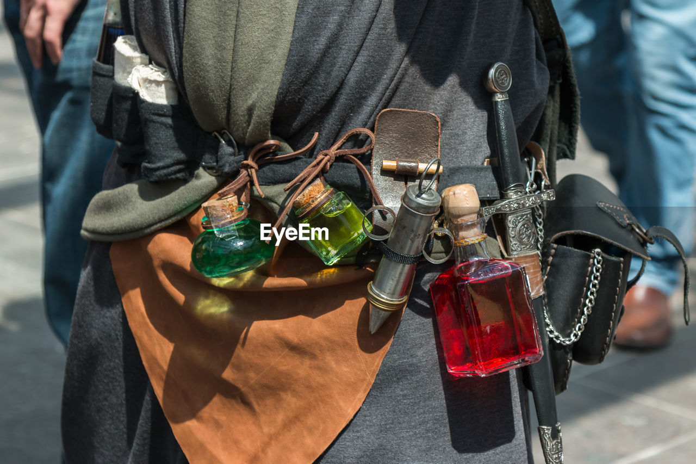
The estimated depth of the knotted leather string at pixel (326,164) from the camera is 0.987 meters.
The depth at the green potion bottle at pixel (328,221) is 0.974 meters.
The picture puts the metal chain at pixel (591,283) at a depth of 1.047 meters.
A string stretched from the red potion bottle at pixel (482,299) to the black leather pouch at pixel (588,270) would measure 0.139 meters.
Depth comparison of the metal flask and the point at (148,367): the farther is the point at (148,367).
